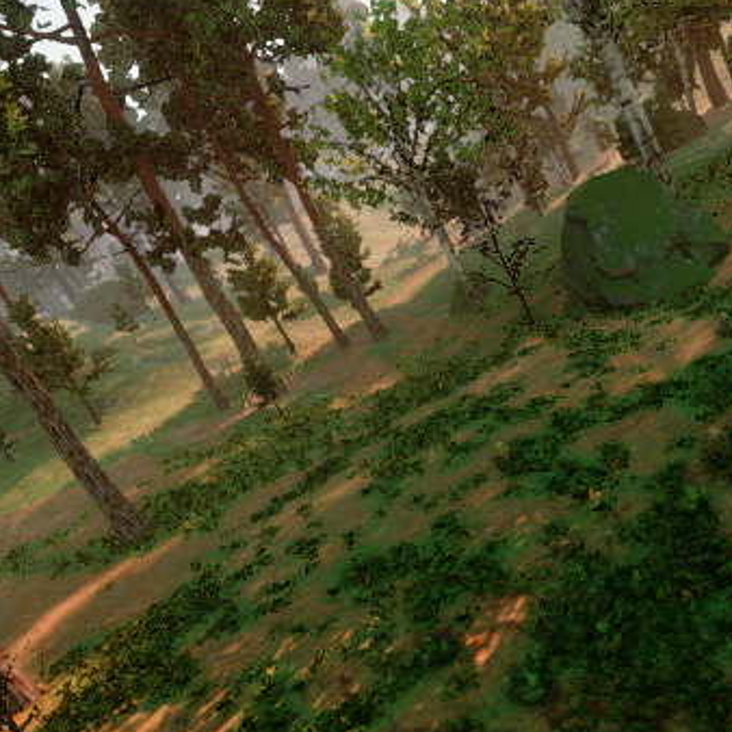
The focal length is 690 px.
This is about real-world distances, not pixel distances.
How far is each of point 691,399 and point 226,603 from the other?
46.1ft

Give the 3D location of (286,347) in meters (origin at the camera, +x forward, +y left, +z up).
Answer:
(54.49, 5.48, 0.92)

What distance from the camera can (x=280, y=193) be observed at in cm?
7717

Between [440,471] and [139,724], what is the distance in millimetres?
10544

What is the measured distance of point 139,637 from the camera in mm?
20981

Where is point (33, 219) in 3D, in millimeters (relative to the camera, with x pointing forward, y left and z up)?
(41109, 16557, 6901)

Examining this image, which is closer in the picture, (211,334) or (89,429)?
(89,429)

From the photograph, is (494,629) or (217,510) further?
(217,510)

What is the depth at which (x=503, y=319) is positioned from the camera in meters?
36.2

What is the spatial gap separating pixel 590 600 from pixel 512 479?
6492mm

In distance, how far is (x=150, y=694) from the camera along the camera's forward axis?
1691cm

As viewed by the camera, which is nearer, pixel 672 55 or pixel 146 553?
pixel 146 553

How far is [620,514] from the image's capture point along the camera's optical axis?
46.0ft

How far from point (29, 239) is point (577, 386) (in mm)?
30144

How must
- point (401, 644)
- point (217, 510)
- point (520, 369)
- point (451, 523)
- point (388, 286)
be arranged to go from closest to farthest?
point (401, 644), point (451, 523), point (520, 369), point (217, 510), point (388, 286)

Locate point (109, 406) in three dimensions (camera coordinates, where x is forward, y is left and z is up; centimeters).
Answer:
(5369, 1785, -343)

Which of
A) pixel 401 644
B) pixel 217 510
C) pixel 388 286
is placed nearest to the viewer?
pixel 401 644

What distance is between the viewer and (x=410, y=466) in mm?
22855

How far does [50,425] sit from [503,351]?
61.4 ft

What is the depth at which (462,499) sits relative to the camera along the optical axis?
18.6 m

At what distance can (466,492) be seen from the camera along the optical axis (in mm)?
18717

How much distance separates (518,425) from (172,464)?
2140cm

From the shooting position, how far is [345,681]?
13.4m
